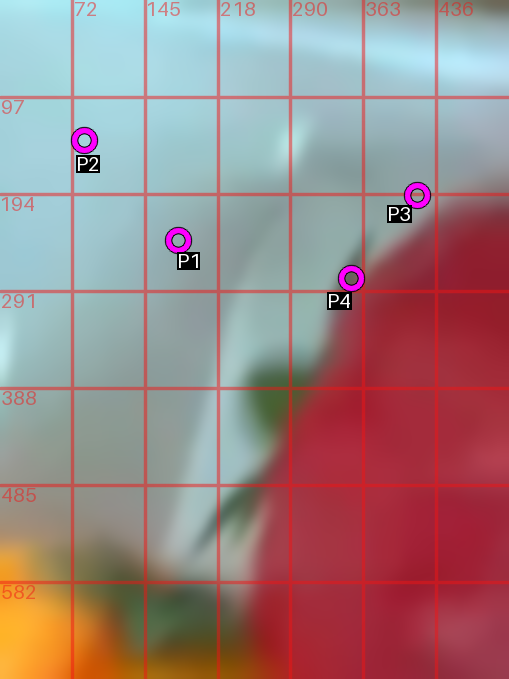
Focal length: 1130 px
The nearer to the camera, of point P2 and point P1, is point P2.
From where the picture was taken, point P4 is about 19.9 centimeters away.
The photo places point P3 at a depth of 19.3 centimeters.
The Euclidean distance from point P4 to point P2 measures 5.3 centimeters.
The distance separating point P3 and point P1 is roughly 4.1 centimeters.
